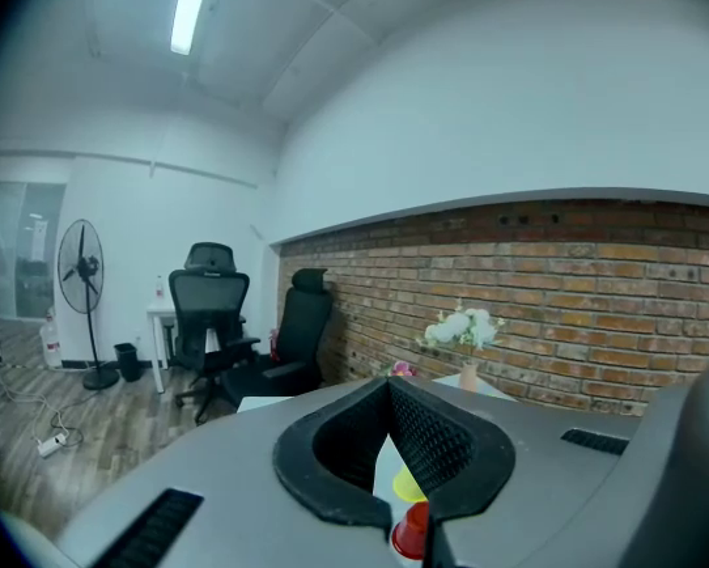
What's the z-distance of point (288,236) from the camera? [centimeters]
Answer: About 181.1cm
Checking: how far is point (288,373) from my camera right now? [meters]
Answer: About 0.934m
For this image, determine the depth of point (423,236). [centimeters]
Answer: About 90.3cm
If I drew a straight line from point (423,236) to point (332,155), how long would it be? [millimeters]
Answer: About 969mm
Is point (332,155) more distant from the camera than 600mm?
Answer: Yes
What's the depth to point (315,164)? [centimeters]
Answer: About 150.7cm
